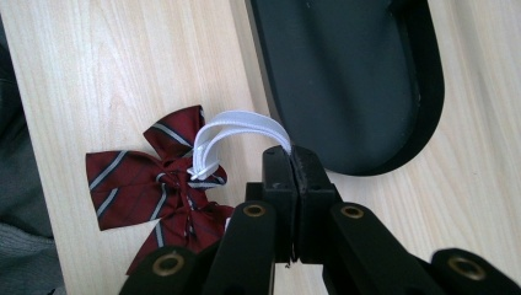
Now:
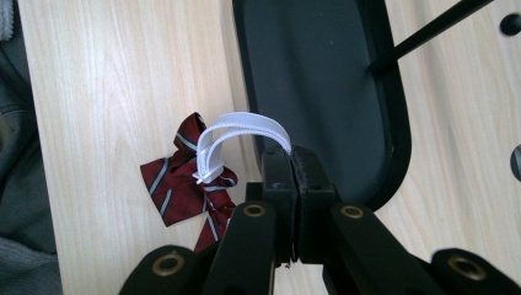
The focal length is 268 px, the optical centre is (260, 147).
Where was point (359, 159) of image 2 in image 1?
[383, 109]
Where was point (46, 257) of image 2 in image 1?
[45, 242]
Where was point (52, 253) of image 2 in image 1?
[50, 238]
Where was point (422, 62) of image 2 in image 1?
[447, 0]
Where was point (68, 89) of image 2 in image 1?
[50, 40]
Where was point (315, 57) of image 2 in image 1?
out of view
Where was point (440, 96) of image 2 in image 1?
[468, 38]
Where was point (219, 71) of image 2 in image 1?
[222, 16]
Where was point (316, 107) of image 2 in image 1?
[333, 53]
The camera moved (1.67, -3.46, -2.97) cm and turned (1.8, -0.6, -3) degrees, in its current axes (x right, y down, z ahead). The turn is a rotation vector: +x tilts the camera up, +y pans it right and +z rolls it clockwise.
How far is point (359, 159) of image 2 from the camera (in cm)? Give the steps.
Match in image 1: (383, 109)
Lens distortion: small
With the camera's turn undone = (383, 109) rotated by (-1.8, 0.6, 3) degrees = (388, 124)
Disparity in y = 124 - 159 = -35 px
Pixels from centre = 124 - 147 = -23 px
Depth = (focal length · move down - pixels from centre · move ahead) / disparity = (268 · (-3.46) - (-23) · (-2.97)) / (-35) = (-927.28 - 68.31) / (-35) = -995.59 / (-35) = 28.4 cm
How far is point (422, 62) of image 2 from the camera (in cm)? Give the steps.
Match in image 1: (447, 0)
Lens distortion: small
With the camera's turn undone = (447, 0) rotated by (-1.8, 0.6, 3) degrees = (455, 20)
Disparity in y = 20 - 62 = -42 px
Pixels from centre = 20 - 147 = -127 px
Depth = (focal length · move down - pixels from centre · move ahead) / disparity = (268 · (-3.46) - (-127) · (-2.97)) / (-42) = (-927.28 - 377.19) / (-42) = -1304.47 / (-42) = 31.1 cm
